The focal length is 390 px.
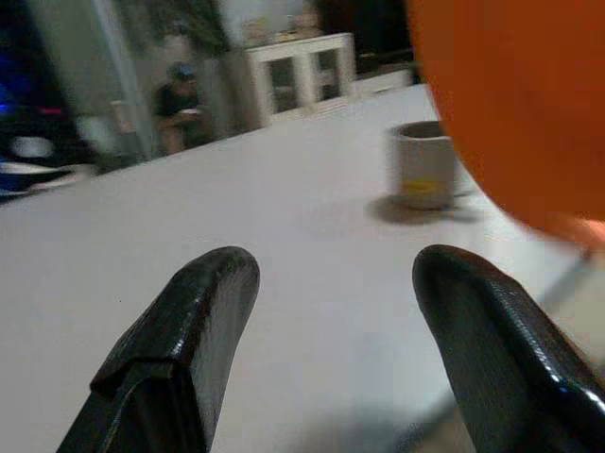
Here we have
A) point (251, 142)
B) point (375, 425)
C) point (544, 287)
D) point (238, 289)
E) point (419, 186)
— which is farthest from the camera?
point (251, 142)

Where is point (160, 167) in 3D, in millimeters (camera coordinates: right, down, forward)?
(-309, -118, 813)

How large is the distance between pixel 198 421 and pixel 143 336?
17mm

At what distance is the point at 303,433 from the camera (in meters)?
0.201

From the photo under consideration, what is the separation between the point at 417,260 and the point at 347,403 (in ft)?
0.468

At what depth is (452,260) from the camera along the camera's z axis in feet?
0.287

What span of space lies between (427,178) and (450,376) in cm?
34.1

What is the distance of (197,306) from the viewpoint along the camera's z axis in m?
0.069

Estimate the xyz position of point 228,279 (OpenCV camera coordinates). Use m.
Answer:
(-0.017, 0.012, 0.083)

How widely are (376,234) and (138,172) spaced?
0.608m

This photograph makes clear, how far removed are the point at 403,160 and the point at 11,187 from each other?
84.8cm

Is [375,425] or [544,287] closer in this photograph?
[375,425]

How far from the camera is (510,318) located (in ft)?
0.213

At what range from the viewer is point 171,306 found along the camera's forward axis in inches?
2.70

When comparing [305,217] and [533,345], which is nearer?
[533,345]

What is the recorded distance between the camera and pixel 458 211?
398mm

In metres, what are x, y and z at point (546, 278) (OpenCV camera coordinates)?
(0.182, 0.042, 0.290)

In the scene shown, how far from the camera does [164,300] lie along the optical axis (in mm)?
71

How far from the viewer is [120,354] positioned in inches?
2.44

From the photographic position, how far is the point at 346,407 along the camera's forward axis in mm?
211

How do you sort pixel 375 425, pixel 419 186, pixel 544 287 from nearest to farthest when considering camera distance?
pixel 375 425 → pixel 544 287 → pixel 419 186

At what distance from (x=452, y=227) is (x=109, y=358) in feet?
1.162

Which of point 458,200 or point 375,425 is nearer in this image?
point 375,425
